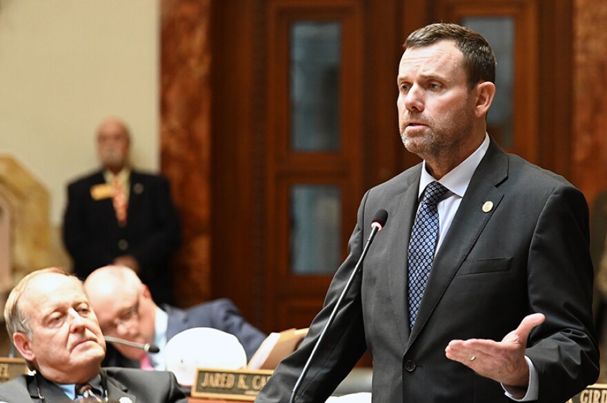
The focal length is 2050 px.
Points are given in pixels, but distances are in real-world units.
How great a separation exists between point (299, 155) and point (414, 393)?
10500 mm

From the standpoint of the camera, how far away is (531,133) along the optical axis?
14.8 m

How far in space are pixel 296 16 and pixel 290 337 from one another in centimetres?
787

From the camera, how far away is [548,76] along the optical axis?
1471 cm

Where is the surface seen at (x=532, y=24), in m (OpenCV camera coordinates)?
(1.64, -1.27, 14.70)

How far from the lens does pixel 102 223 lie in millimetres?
14273

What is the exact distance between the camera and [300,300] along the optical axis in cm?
1537

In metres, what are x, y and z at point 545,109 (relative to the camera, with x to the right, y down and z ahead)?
(1.75, -0.67, 14.78)

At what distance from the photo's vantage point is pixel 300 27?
50.1 feet

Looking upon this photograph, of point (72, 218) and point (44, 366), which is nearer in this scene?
point (44, 366)

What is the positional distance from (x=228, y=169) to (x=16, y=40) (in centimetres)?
185

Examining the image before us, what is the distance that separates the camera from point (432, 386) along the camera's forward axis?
4855mm

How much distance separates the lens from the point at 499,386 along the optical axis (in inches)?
188

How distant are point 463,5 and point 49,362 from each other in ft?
28.8

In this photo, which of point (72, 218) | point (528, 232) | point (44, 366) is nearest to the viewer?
point (528, 232)

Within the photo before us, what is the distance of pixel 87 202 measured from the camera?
14422mm

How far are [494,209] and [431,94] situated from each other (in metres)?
0.33

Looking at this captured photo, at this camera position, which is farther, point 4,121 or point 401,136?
point 4,121

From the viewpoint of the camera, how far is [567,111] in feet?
48.2

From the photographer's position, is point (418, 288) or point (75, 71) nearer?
point (418, 288)

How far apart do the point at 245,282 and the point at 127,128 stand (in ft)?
4.96

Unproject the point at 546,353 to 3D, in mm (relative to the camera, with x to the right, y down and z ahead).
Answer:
(533, 334, 4488)

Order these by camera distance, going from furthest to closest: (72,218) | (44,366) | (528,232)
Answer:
(72,218) → (44,366) → (528,232)
